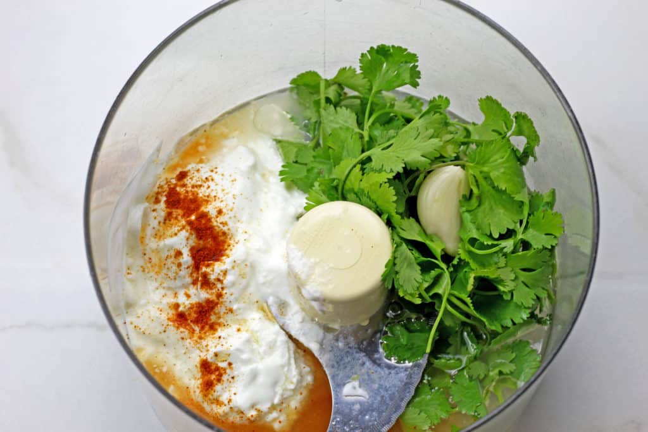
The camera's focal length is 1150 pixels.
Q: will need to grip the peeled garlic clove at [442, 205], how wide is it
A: The width across the peeled garlic clove at [442, 205] works out to 1.6 cm.
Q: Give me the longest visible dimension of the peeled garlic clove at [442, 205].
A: Taking its longest dimension, the peeled garlic clove at [442, 205] measures about 3.2 cm.
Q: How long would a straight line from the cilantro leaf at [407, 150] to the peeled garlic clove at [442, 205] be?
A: Straight-line distance, the cilantro leaf at [407, 150] to the peeled garlic clove at [442, 205]: 2.5 cm.
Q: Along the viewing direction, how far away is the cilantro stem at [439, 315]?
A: Relative to the camera, the cilantro stem at [439, 315] sits at a depth of 42.0 cm.
